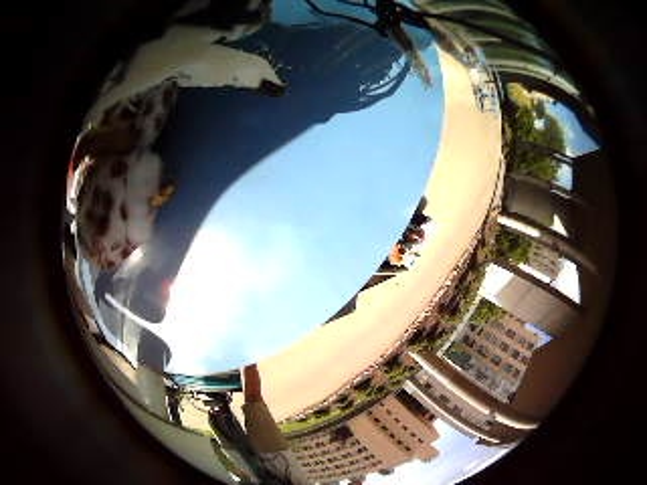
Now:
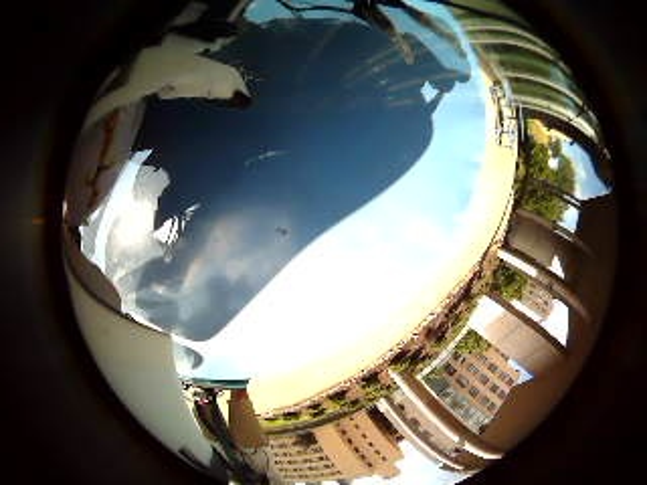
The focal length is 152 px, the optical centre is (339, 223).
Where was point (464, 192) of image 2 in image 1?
[425, 126]
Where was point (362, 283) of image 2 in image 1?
[298, 240]
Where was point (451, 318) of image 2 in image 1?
[462, 289]
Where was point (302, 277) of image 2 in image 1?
[210, 231]
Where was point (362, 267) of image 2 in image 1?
[287, 216]
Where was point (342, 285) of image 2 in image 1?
[267, 242]
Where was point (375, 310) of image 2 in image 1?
[338, 279]
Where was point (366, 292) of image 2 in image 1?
[310, 252]
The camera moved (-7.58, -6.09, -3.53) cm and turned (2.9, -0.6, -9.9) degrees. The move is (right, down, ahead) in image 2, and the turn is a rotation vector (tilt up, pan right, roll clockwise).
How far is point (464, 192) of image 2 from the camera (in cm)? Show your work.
Match in image 1: (425, 126)
Lens distortion: too large to triangulate
Depth ≈ 23.7 cm
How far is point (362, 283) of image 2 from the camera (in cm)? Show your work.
Match in image 1: (298, 240)
Lens distortion: small
Corrected for the turn = (298, 240) rotated by (-2.9, 0.6, 9.9) degrees = (296, 241)
Disparity in x = 296 - 362 = -66 px
Pixels from centre = 296 - 339 = -43 px
Depth = (focal length · move right - pixels from centre · move ahead) / disparity = (152 · (-7.58) - (-43) · (-3.53)) / (-66) = (-1152.16 - 151.79) / (-66) = -1303.95 / (-66) = 19.8 cm
